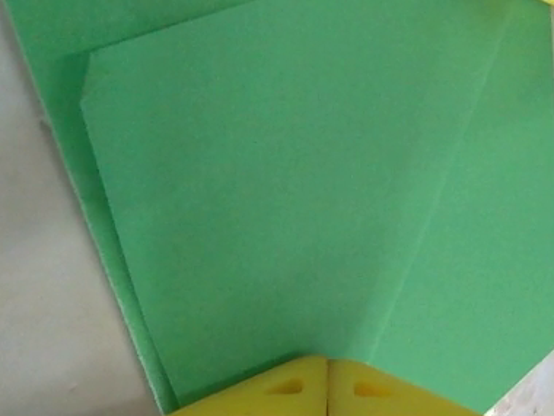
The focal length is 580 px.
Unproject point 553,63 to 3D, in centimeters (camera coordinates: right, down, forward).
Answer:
(5.8, -3.0, 11.4)

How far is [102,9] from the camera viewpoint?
0.065 meters

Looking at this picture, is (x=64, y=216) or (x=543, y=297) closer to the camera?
(x=64, y=216)

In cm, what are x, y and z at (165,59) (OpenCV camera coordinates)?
(-1.3, -1.8, 7.0)

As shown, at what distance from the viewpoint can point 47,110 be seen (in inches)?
2.55

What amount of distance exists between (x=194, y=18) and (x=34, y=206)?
2.9 cm

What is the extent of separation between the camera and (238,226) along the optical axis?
0.266 feet

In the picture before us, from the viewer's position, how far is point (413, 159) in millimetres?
97

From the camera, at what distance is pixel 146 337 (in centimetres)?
7.8

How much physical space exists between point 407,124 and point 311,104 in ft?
0.066

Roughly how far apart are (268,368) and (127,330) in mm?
24

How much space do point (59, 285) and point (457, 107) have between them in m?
0.071

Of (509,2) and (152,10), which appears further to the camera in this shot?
(509,2)

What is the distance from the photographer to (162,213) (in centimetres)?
7.4

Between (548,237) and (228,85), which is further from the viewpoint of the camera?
(548,237)

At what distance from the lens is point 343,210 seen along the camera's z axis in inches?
3.57

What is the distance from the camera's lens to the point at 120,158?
0.230ft

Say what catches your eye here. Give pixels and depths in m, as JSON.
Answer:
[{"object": "paper", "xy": [274, 161], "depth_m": 0.082}]
